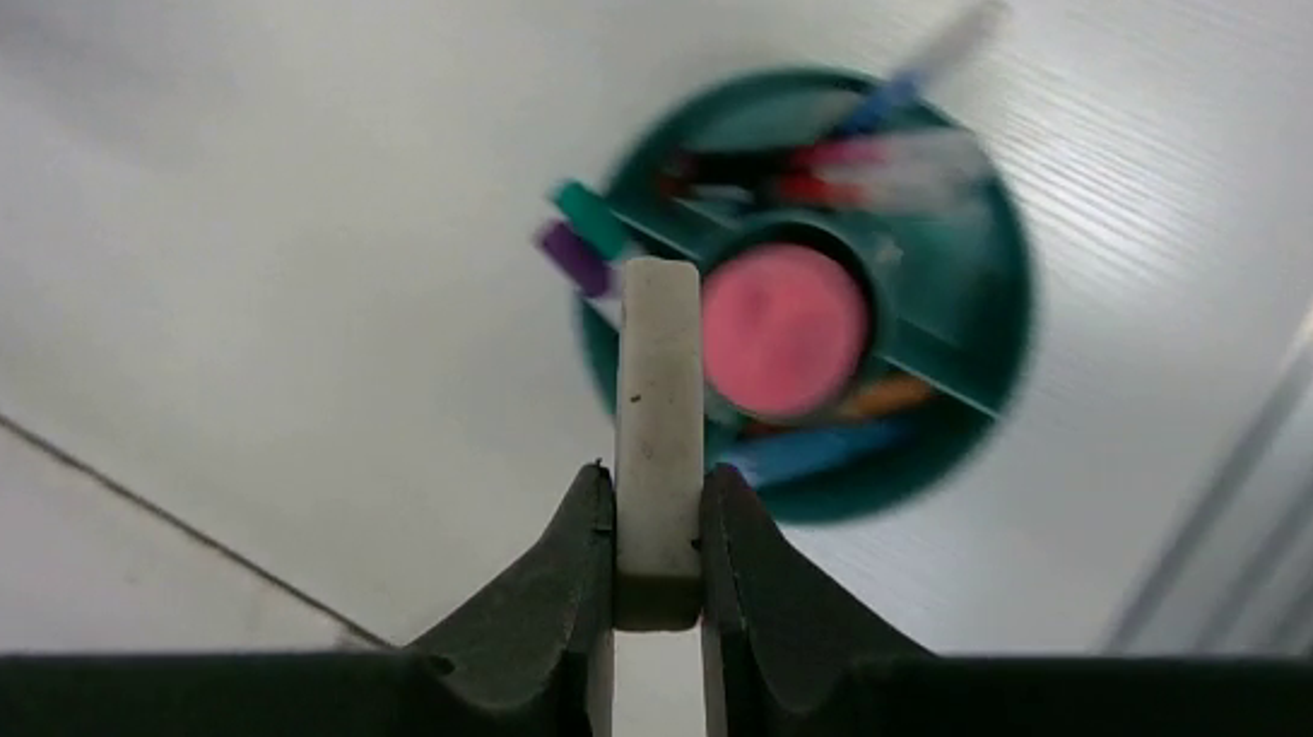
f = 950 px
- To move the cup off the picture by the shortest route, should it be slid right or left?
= right
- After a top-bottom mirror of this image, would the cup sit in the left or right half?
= right
